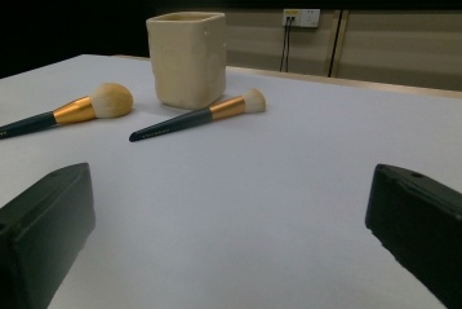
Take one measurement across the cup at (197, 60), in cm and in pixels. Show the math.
Real size ≈ 9.5 cm
Edges: (151, 60), (225, 60)
Size in pixels = 225 - 151 = 74 px
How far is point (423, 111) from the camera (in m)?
0.333
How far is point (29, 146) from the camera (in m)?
0.310
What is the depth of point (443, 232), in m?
0.067
